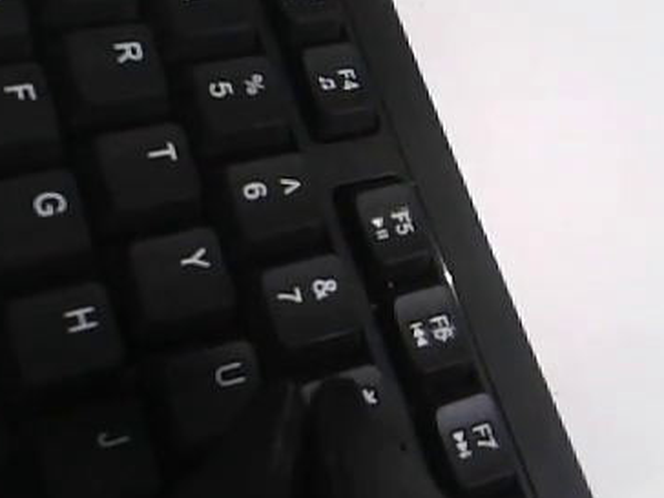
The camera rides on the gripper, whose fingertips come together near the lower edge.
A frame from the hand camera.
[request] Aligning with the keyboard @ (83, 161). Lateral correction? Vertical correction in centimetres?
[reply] 3 cm left, 3 cm up.
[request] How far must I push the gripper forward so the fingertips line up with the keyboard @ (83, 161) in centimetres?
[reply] Approx. 4 cm.
